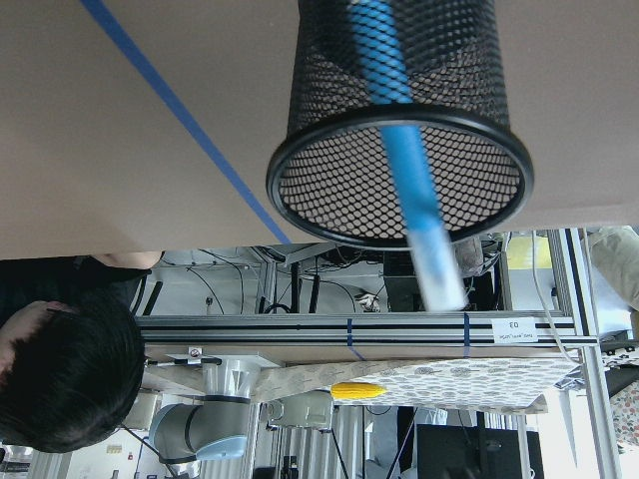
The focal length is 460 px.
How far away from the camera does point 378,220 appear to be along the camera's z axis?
0.195m

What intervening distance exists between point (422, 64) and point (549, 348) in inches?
37.36

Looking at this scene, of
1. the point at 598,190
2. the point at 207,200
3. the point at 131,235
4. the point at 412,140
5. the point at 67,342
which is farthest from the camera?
the point at 67,342

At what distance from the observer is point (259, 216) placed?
392 millimetres

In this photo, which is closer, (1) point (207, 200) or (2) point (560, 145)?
(2) point (560, 145)

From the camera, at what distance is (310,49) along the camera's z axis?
0.152 m

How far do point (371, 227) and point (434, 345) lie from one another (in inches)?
33.20

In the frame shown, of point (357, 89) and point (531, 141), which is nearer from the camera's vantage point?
point (357, 89)

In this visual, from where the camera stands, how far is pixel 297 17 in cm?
20.9

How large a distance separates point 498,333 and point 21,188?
0.867 m

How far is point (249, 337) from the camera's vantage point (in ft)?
3.489

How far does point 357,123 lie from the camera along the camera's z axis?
0.126 m

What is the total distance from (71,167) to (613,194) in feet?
1.288

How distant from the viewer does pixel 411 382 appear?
1.405 metres

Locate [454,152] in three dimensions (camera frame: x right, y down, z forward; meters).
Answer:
(0.053, -0.034, 0.181)

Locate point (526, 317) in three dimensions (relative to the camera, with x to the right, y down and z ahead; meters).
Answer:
(0.423, 0.164, 0.942)

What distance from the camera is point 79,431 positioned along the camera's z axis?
2.373 feet

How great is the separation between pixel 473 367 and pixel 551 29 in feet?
3.384

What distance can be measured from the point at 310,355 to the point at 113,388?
1.606 feet

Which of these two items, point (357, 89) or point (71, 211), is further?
point (71, 211)

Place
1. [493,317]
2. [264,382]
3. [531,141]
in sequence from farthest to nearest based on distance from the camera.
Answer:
[264,382] > [493,317] > [531,141]

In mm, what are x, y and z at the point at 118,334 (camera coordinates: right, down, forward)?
(-326, 157, 746)

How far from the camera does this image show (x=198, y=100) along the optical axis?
26.5 cm
